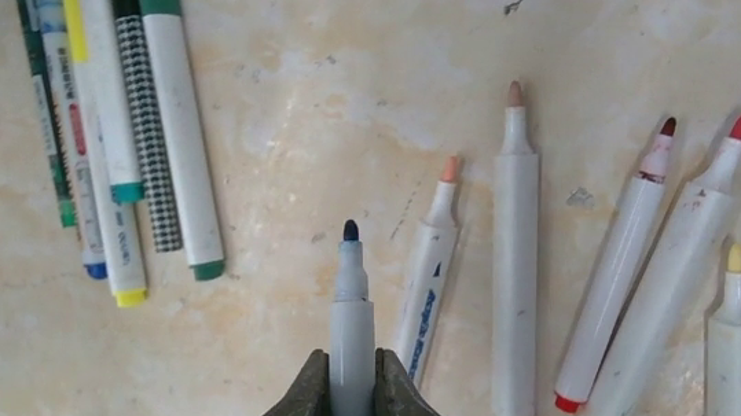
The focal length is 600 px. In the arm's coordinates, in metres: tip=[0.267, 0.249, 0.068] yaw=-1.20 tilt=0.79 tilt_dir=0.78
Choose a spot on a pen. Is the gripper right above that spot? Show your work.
Pen: pixel (349, 284)
Where the gripper would land: (413, 324)
Gap right in the image ≈ 0.008 m, ignoring height (the point only appears left of the landing spot because of the viewpoint)
Gap up in the image ≈ 0.024 m
Image right, in the arm's axes = (cos(yaw), sin(yaw)) = (cos(-1.20), sin(-1.20)) = (0.362, -0.932)
Image up, in the arm's axes = (-sin(yaw), cos(yaw)) = (0.932, 0.362)
Move = gap right × image right + gap up × image up = 0.008 × (0.362, -0.932) + 0.024 × (0.932, 0.362) = (0.025, 0.001) m
Target = tip + move = (0.267, 0.249) + (0.025, 0.001) = (0.292, 0.250) m
Length of the move = √(0.025² + 0.001²) = 0.025 m
Lined up (within 0.02 m)? 0.025 ≥ 0.02, so no
